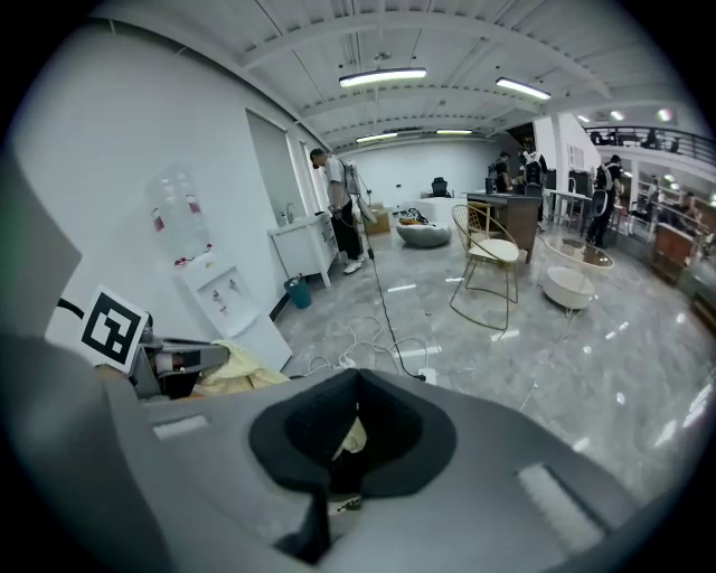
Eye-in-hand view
<question>Estimate the real-world distance between the point at [218, 206] and the point at [443, 385]. Tell me briefly.</question>
<answer>roughly 188.3 centimeters</answer>
<question>What's the camera's distance to the point at [429, 339]? Answer in a sentence.</question>
<answer>That's 98.8 centimeters.</answer>
<question>What's the distance from my viewpoint to the point at [392, 328]? Tell me briefly.</question>
<answer>Around 115.0 centimeters.</answer>
<question>The point at [218, 206] — depth? Answer in a sentence.</question>
<answer>Its depth is about 99.1 centimeters.</answer>
<question>Which of these is closer to the viewer: the point at [443, 385] or the point at [410, 205]? Answer in a sentence.</question>
<answer>The point at [443, 385] is nearer the lens.</answer>
<question>Check whether the distance from the camera to the point at [220, 195] is below 40 centimeters. (Y/N)</question>
<answer>N</answer>
<question>Find the distance between the point at [444, 244] and the camera. Tell me briefly.</question>
<answer>Somewhere near 232.1 centimeters.</answer>
<question>Work out how far the point at [444, 244] is from the point at [220, 195]. Tell me briefly.</question>
<answer>Somewhere around 271.1 centimeters.</answer>
